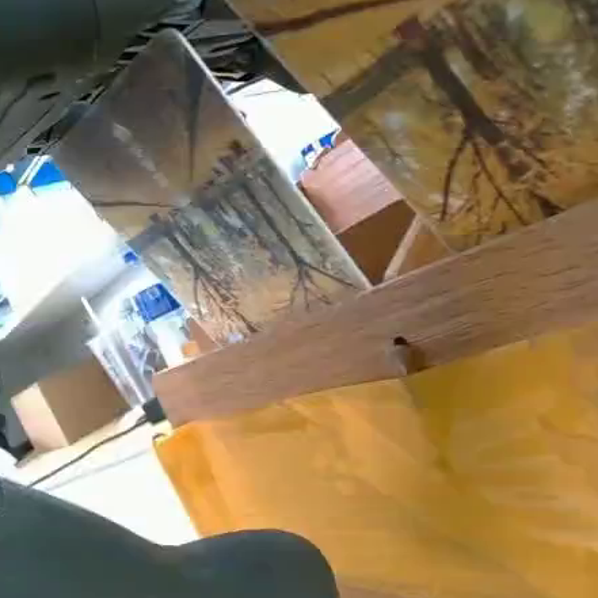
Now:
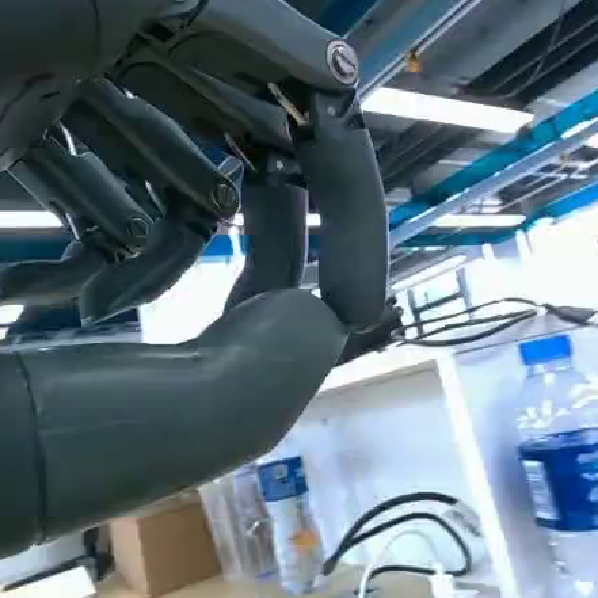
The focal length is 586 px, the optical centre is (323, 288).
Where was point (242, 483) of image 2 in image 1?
[126, 325]
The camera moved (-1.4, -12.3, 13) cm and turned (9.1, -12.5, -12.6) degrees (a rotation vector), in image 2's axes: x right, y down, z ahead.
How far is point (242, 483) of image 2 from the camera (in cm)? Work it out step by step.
In image 1: (126, 325)
Lens distortion: small
With the camera's turn undone = (126, 325) rotated by (-9.1, 12.5, 12.6) degrees = (245, 386)
Disparity in y = 386 - 483 = -97 px
Pixels from centre = 386 - 288 = 98 px
Depth = (focal length × move down - pixels from centre × move ahead) / disparity = (586 × (-12.3) - 98 × 13) / (-97) = (-7207.8 - 1274) / (-97) = -8481.8 / (-97) = 87.4 cm
